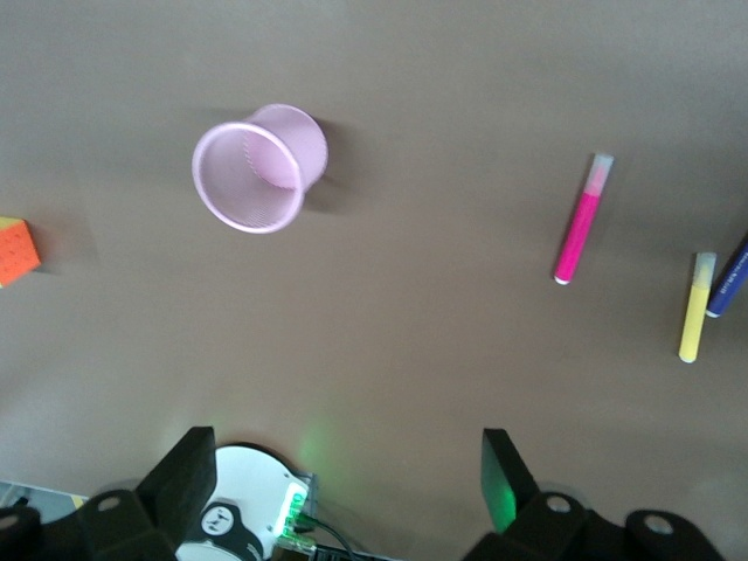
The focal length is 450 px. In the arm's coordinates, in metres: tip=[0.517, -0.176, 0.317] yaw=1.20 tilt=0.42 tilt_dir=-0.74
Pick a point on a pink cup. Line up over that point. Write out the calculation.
Pink cup: pixel (260, 167)
Where the gripper would land: (415, 199)
Offset right in the picture ≈ -0.153 m
Offset up in the picture ≈ 0.032 m
Picture right, in the arm's axes = (cos(yaw), sin(yaw)) = (cos(1.20), sin(1.20)) = (0.362, 0.932)
Picture up, in the arm's axes = (-sin(yaw), cos(yaw)) = (-0.932, 0.362)
Move = offset right * picture right + offset up * picture up = -0.153 * (0.362, 0.932) + 0.032 * (-0.932, 0.362) = (-0.085, -0.131) m
Goal = tip + move = (0.517, -0.176) + (-0.085, -0.131) = (0.432, -0.307) m
Length of the move = sqrt((-0.085)^2 + (-0.131)^2) = 0.156 m
Already lined up (within 0.02 m)? 0.156 >= 0.02, so no
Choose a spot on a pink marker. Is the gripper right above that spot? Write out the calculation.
Pink marker: pixel (582, 220)
Where the gripper would land: (415, 199)
Offset right in the picture ≈ 0.158 m
Offset up in the picture ≈ -0.015 m
Picture right, in the arm's axes = (cos(yaw), sin(yaw)) = (cos(1.20), sin(1.20)) = (0.362, 0.932)
Picture up, in the arm's axes = (-sin(yaw), cos(yaw)) = (-0.932, 0.362)
Move = offset right * picture right + offset up * picture up = 0.158 * (0.362, 0.932) + (-0.015) * (-0.932, 0.362) = (0.071, 0.142) m
Goal = tip + move = (0.517, -0.176) + (0.071, 0.142) = (0.588, -0.034) m
Length of the move = sqrt(0.071^2 + 0.142^2) = 0.159 m
Lined up (within 0.02 m)? 0.159 >= 0.02, so no
